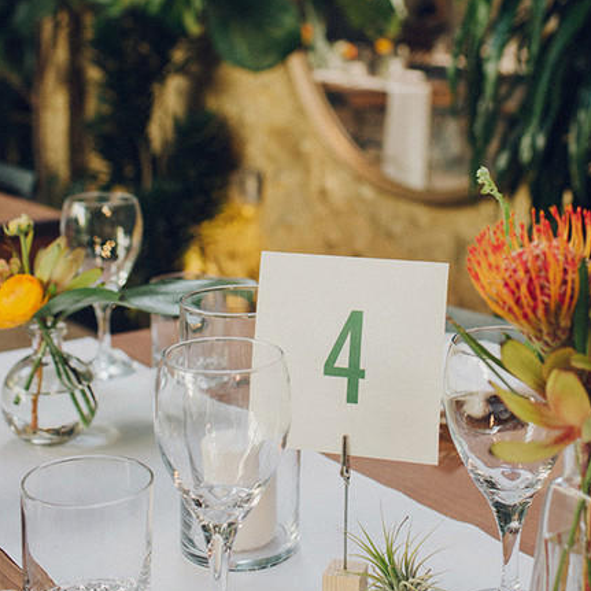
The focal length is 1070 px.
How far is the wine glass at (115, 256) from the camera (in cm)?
139.6
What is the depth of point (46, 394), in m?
1.106
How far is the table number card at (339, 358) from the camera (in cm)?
89.2
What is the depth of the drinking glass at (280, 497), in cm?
89.5
